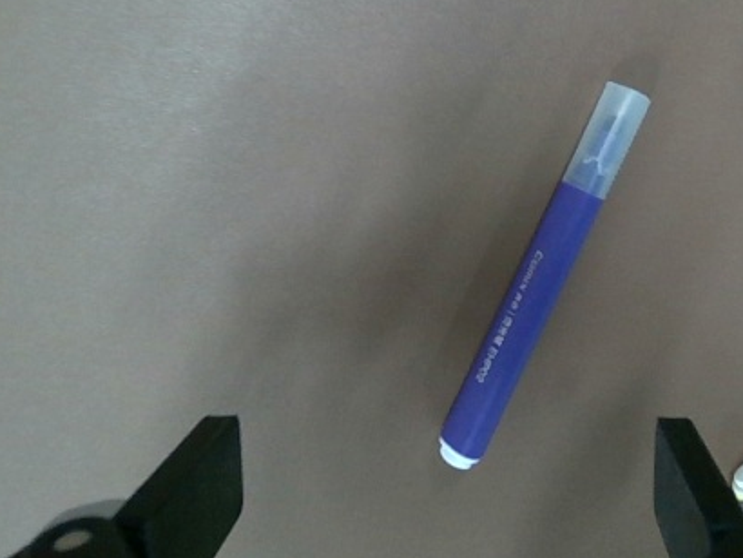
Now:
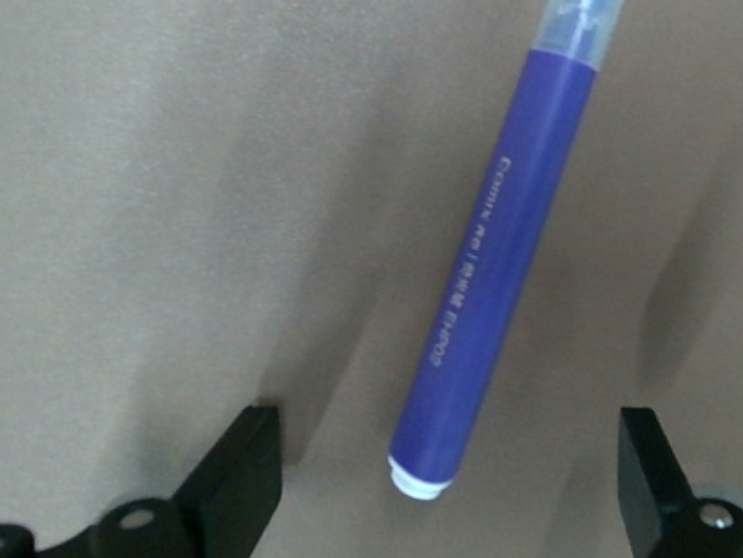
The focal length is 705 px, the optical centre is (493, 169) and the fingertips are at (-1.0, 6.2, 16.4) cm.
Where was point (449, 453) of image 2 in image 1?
[482, 440]
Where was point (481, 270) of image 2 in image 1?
[516, 323]
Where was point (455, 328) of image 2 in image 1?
[495, 359]
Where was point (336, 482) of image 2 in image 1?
[389, 454]
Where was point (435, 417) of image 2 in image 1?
[476, 416]
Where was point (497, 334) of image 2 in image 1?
[521, 365]
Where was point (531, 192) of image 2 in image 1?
[555, 276]
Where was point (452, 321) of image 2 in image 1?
[494, 354]
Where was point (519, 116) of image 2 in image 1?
[549, 225]
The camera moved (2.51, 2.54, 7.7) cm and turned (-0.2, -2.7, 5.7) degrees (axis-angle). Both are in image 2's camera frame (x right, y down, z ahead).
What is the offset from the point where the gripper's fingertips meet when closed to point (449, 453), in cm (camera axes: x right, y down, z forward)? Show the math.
In image 1: (482, 440)
Lens distortion: small
With the camera's turn undone = (482, 440) rotated by (0.2, 2.7, -5.7) degrees = (542, 436)
Shift in x = 542 - 449 = 93 px
Pixels from centre = 542 - 493 = 49 px
Depth = (focal length * move right - pixels from centre * move ahead) / shift = (705 * 2.51 - 49 * 7.7) / 93 = (1769.55 - 377.3) / 93 = 1392.25 / 93 = 15.0 cm
Right of the camera = (x - centre x) * depth / focal length = (449 - 493) * 15.0 / 705 = -0.9 cm
Down from the camera = (y - centre y) * depth / focal length = (453 - 169) * 15.0 / 705 = 6.0 cm
From the fingertips = (right, down, depth) - fingertips = (-0.9, 6.0, 15.0) - (-1.0, 6.2, 16.4) = (0.1, -0.2, -1.4) cm
Would closing now pinch that exact spot? yes
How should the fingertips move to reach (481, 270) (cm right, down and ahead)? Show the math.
In image 1: (516, 323)
Lens distortion: small
With the camera's turn undone = (516, 323) rotated by (0.2, 2.7, -5.7) degrees = (564, 316)
Shift in x = 564 - 481 = 83 px
Pixels from centre = 564 - 493 = 71 px
Depth = (focal length * move right - pixels from centre * move ahead) / shift = (705 * 2.51 - 71 * 7.7) / 83 = (1769.55 - 546.7) / 83 = 1222.85 / 83 = 14.7 cm
Right of the camera = (x - centre x) * depth / focal length = (481 - 493) * 14.7 / 705 = -0.3 cm
Down from the camera = (y - centre y) * depth / focal length = (270 - 169) * 14.7 / 705 = 2.1 cm
From the fingertips = (right, down, depth) - fingertips = (-0.3, 2.1, 14.7) - (-1.0, 6.2, 16.4) = (0.7, -4.1, -1.7) cm
Would closing now pinch that exact spot? no
